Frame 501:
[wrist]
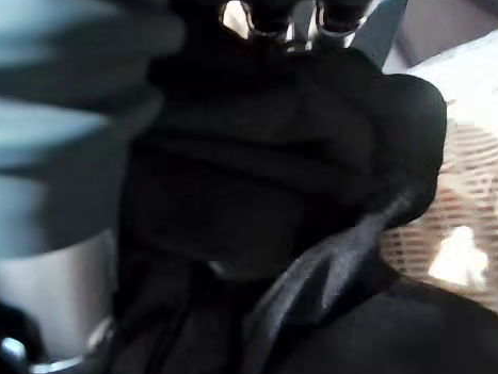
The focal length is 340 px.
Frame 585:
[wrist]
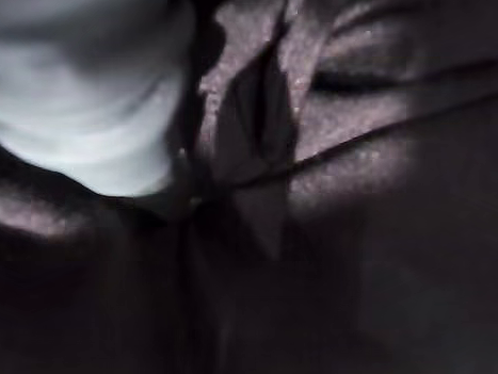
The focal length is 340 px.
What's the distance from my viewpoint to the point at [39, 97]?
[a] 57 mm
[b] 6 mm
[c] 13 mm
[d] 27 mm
a
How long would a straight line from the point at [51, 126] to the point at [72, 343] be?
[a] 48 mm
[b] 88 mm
a
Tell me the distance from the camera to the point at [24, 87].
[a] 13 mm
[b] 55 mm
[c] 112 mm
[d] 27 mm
b
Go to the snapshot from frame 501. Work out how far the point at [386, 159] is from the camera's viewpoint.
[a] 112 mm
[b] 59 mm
a
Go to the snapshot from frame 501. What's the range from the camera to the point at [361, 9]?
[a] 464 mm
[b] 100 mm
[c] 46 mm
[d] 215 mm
b
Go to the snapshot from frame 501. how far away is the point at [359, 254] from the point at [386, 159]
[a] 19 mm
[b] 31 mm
b
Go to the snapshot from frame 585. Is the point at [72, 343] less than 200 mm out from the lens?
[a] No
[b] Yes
b
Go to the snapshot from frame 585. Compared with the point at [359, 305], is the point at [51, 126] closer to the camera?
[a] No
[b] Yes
b
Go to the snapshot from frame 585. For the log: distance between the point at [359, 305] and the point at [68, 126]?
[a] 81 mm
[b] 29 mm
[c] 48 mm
a
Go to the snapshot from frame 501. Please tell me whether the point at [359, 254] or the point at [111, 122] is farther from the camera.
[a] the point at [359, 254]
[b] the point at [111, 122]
a
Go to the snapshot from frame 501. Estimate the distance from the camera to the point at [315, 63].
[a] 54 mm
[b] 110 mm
b
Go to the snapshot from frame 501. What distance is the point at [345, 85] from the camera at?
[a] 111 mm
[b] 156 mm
a
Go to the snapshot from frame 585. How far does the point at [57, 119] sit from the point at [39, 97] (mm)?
6 mm
